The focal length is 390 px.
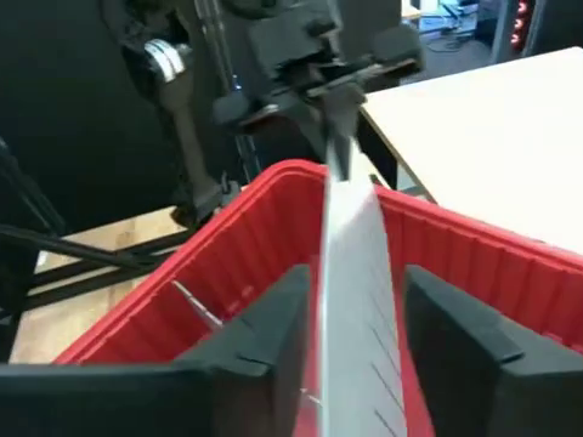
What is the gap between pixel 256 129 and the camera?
392 millimetres

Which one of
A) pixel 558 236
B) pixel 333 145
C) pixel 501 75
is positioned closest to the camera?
pixel 333 145

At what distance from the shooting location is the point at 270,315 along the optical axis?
2.96 inches

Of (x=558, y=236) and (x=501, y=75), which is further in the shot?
(x=501, y=75)

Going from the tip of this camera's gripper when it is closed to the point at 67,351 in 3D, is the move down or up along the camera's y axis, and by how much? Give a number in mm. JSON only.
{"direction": "down", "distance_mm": 127}

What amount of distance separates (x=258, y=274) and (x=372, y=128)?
24.58 inches

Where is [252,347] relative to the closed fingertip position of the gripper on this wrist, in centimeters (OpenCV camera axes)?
(-2.6, 0.2, -4.4)

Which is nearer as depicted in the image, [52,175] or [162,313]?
[162,313]

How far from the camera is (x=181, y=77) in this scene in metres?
0.543

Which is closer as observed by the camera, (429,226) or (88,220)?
(429,226)

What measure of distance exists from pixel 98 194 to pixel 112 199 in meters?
0.033

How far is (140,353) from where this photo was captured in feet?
1.651

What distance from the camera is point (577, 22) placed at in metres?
1.378

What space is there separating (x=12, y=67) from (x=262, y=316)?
996 mm

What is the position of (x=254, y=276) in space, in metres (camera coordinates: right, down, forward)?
(-0.055, 0.088, 0.615)

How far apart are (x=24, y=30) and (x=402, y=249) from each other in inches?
32.48

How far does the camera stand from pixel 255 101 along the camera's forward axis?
362 millimetres

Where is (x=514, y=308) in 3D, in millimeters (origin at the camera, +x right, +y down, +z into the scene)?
(278, 113, 470)

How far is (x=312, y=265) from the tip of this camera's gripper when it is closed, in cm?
56.5

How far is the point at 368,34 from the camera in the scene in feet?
3.291

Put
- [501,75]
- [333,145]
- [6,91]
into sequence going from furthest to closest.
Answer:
[501,75] → [6,91] → [333,145]

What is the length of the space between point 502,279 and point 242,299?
1.200 feet

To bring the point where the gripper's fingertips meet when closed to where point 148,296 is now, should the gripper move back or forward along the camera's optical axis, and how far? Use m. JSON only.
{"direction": "forward", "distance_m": 0.387}

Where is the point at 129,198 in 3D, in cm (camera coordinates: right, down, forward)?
(-41.9, -5.2, 106.6)

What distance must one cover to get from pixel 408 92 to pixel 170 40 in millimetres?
761

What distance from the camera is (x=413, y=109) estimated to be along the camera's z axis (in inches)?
40.38

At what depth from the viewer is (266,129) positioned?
15.65 inches
